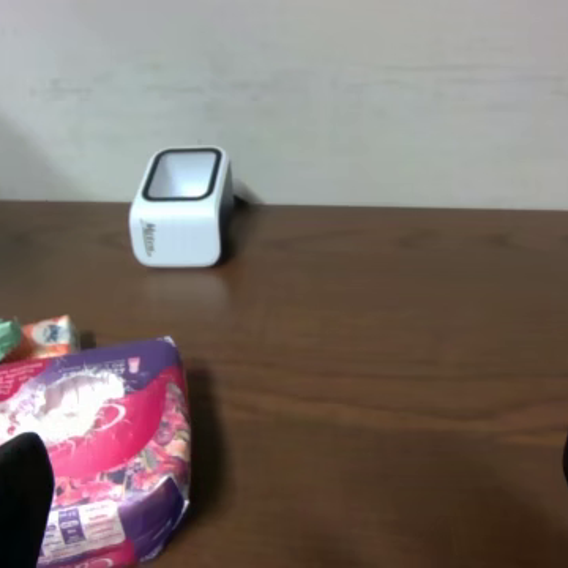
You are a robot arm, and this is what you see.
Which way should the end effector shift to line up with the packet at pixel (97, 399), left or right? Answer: left
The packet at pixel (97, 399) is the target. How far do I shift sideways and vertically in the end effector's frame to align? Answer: 10.2 cm to the left / 9.4 cm down
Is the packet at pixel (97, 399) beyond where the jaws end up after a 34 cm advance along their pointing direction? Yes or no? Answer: no
